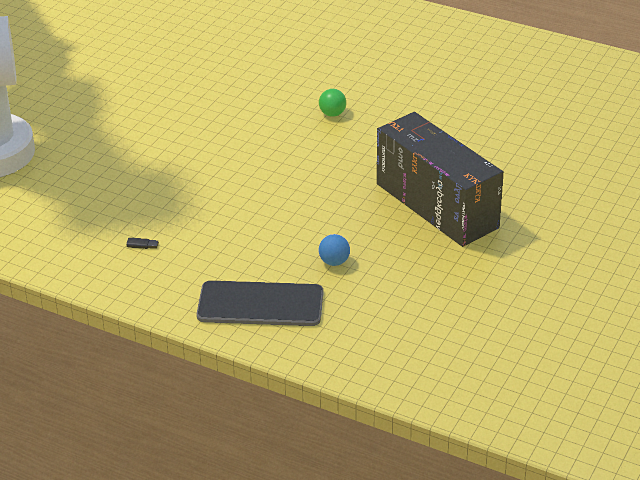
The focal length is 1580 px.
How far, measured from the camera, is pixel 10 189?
2132 mm

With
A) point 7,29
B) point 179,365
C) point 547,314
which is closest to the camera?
point 547,314

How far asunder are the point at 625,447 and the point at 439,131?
0.52m

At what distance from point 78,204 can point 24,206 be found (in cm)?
7.1

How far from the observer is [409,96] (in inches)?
90.54

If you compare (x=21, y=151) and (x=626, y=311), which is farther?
(x=21, y=151)

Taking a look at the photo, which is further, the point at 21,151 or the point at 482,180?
the point at 21,151

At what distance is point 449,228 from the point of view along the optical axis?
6.657 feet

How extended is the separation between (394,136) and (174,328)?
1.292 feet

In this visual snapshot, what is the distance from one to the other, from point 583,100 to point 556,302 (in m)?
0.46

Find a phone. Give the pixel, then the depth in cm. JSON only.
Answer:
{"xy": [260, 303], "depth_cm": 192.8}

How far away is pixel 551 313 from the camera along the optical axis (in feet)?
6.30

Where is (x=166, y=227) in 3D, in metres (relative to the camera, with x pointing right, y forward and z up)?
(-0.200, 2.062, 0.016)

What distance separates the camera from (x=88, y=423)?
9.236 ft

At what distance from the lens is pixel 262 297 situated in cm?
193.7

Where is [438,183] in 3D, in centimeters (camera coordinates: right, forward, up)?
(15.0, 200.9, 7.2)

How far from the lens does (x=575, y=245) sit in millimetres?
2023

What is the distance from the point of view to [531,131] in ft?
7.30
